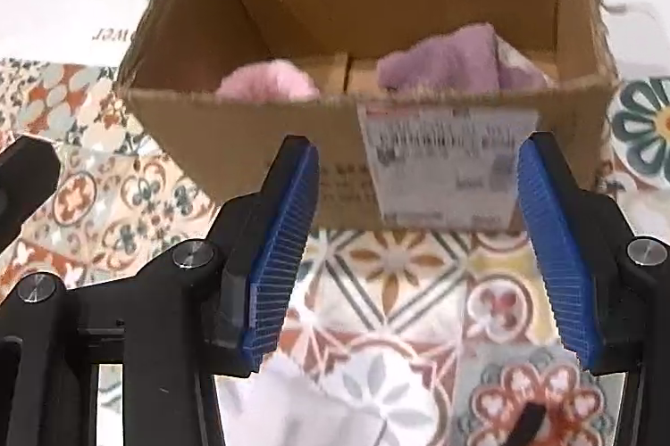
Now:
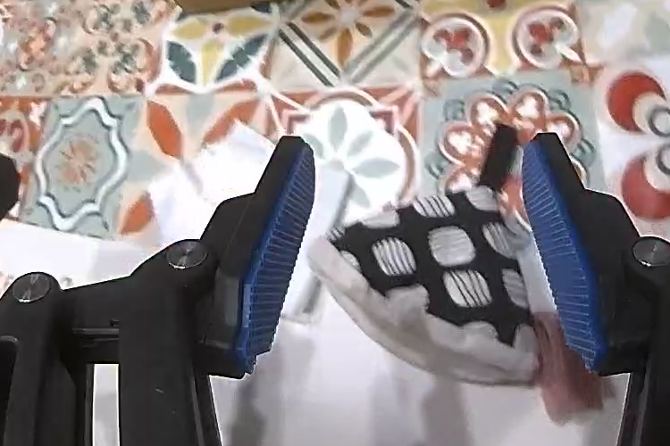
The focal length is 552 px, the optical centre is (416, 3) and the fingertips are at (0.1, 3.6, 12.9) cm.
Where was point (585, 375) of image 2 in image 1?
out of view
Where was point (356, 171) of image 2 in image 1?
[391, 418]
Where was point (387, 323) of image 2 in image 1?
out of view
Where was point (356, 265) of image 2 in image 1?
out of view
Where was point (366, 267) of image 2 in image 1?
out of view
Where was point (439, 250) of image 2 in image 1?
out of view
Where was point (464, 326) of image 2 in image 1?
out of view
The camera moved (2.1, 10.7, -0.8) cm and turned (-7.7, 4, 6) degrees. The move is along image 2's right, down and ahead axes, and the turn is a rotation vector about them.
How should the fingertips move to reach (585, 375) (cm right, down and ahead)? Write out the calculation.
Same point in image 1: out of view, so can't triangulate
Estimated depth ≈ 18.5 cm
Right of the camera ≈ 7.1 cm
Down from the camera ≈ 15.6 cm
From the fingertips = (right, down, depth) − fingertips = (7.1, 15.6, 18.5) − (0.1, 3.6, 12.9) = (7.0, 12.0, 5.6) cm
Is that point where the fingertips would close? no
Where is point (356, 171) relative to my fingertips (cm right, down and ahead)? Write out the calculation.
Same point in image 1: (391, 418)
Lens distortion: too large to triangulate
Estimated depth ≈ 27.2 cm
Right of the camera ≈ -3.0 cm
Down from the camera ≈ 8.6 cm
From the fingertips = (right, down, depth) − fingertips = (-3.0, 8.6, 27.2) − (0.1, 3.6, 12.9) = (-3.1, 5.0, 14.3) cm
Is that point where the fingertips would close? no
